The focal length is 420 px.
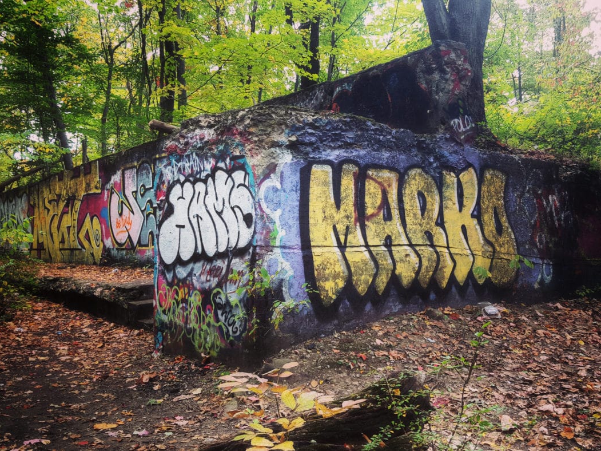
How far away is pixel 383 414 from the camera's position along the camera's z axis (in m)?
2.37

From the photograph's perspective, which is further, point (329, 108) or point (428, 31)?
point (428, 31)

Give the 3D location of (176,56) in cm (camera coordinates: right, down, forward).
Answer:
(-376, -513, 1280)

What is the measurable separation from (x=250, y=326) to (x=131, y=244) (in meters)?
6.27

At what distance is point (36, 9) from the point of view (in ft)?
36.4

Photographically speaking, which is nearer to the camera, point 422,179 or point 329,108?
point 422,179

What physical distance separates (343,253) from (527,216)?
156 inches

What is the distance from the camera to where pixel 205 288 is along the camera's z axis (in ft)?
15.5

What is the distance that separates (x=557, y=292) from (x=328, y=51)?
9.19 m

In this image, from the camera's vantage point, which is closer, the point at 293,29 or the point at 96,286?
the point at 96,286

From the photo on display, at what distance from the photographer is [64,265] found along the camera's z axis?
11.2 m

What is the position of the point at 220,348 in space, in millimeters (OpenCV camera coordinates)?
(-856, 1316, 4518)

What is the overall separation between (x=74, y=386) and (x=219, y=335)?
1.69 meters

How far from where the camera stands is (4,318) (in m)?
6.76

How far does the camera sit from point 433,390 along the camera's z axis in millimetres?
3779

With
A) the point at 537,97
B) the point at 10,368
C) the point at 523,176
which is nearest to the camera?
the point at 10,368

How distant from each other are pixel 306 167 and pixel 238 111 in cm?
100

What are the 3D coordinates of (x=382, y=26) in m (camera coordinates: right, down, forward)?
(2.83, -6.83, 14.38)

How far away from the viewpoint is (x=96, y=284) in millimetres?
7363

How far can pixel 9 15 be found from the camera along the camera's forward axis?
1097 cm

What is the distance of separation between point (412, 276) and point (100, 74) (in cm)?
1266

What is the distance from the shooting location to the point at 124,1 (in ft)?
49.0

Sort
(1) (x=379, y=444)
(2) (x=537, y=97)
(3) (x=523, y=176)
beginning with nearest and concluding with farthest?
(1) (x=379, y=444), (3) (x=523, y=176), (2) (x=537, y=97)
